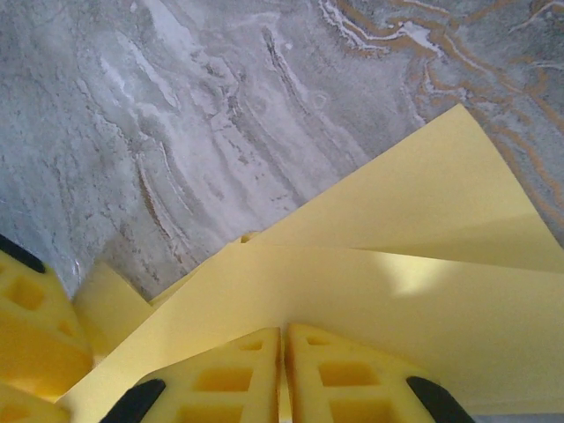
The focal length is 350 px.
The depth at the paper near (397,291) is 0.080 m.
The z-distance from the camera to the surface at (536,234) is 0.074 m.
From the look of it, the surface at (79,143) is 0.114 m from the camera.
